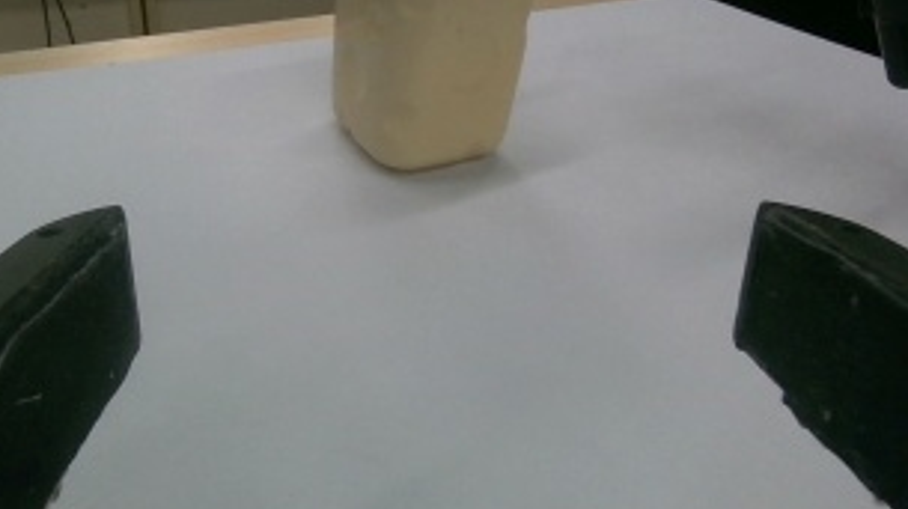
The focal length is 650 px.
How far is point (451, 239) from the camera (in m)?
0.297
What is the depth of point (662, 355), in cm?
24.6
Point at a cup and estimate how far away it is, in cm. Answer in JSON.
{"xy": [430, 16], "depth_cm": 28.7}
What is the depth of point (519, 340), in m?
0.247
